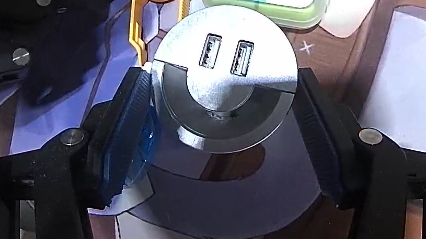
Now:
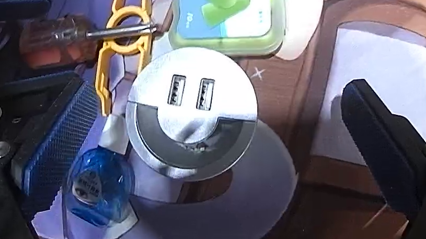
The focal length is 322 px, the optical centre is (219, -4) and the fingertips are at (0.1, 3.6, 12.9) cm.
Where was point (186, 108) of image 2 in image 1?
[219, 72]
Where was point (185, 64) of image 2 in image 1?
[223, 23]
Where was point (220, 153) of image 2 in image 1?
[252, 125]
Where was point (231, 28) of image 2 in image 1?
out of view
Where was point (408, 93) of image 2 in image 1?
out of view
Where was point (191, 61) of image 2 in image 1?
[229, 20]
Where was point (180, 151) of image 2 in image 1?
[207, 118]
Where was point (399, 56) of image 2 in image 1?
out of view
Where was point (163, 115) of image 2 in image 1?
[192, 77]
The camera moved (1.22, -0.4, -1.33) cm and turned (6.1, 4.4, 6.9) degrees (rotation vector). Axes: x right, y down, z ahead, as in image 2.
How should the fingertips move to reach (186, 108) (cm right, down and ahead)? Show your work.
In image 1: (219, 72)
Lens distortion: too large to triangulate
Depth ≈ 12.7 cm
Right of the camera ≈ -1.4 cm
Down from the camera ≈ 4.6 cm
From the fingertips = (right, down, depth) − fingertips = (-1.4, 4.6, 12.7) − (0.1, 3.6, 12.9) = (-1.5, 1.0, -0.2) cm
Would the fingertips close on that exact spot? yes
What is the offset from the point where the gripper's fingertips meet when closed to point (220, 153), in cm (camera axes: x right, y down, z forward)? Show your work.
In image 1: (252, 125)
Lens distortion: too large to triangulate
Depth ≈ 11.5 cm
Right of the camera ≈ 0.0 cm
Down from the camera ≈ 6.1 cm
From the fingertips = (right, down, depth) − fingertips = (0.0, 6.1, 11.5) − (0.1, 3.6, 12.9) = (-0.1, 2.5, -1.4) cm
Would the fingertips close on that exact spot? no
